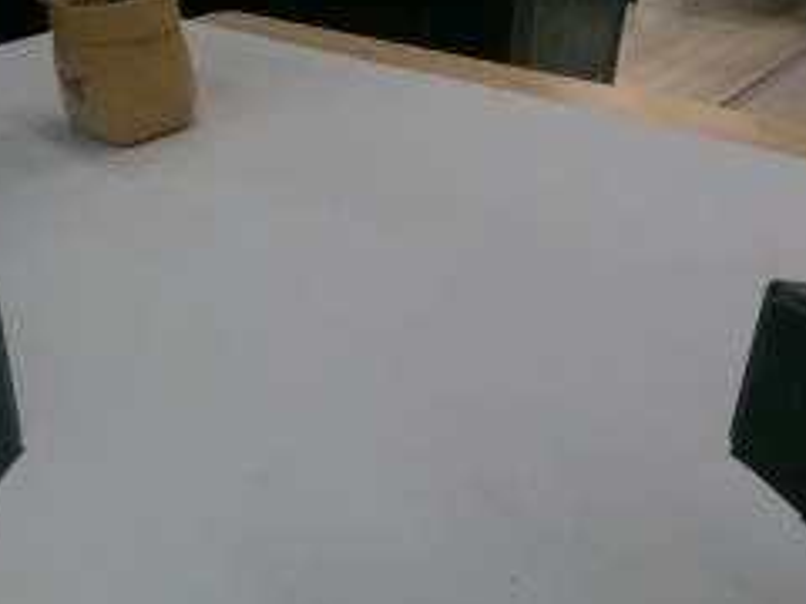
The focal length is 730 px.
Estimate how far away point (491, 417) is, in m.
0.22
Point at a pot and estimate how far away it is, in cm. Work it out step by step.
Location: (122, 62)
Edges: (59, 72), (187, 45)
Apparent span = sqrt((187 - 59)**2 + (72 - 45)**2) = 131 px
Physical span ~ 7.2 cm
Distance = focal length * physical span / apparent span = 730 * 7.2 / 131 = 40.1 cm
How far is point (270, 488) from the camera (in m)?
0.21
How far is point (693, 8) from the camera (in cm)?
306.7
